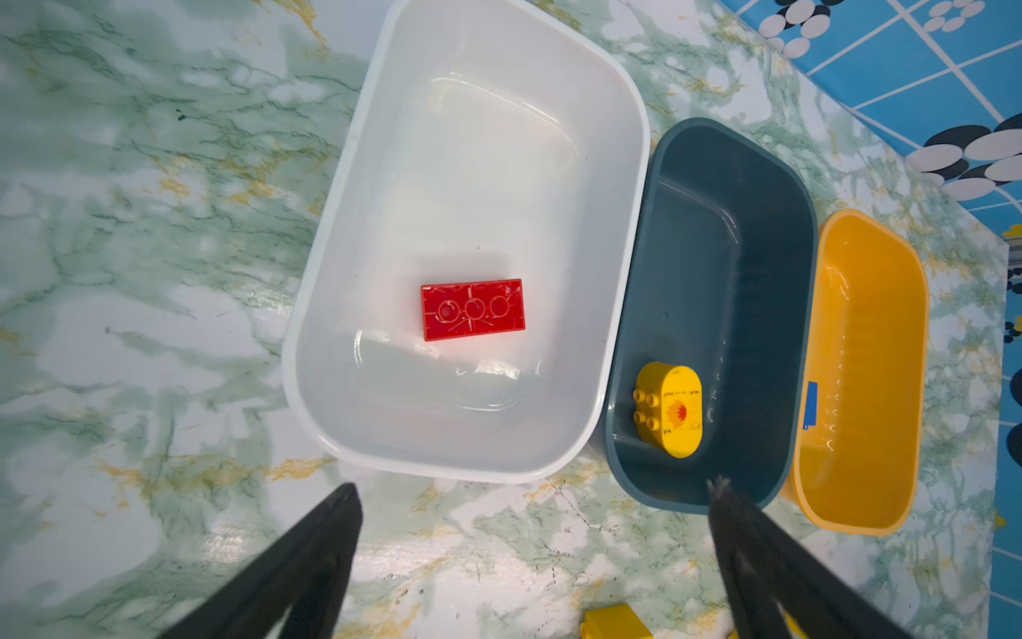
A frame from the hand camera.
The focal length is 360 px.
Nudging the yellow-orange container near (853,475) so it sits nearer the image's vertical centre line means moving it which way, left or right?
left

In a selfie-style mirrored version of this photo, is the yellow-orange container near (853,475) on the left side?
yes

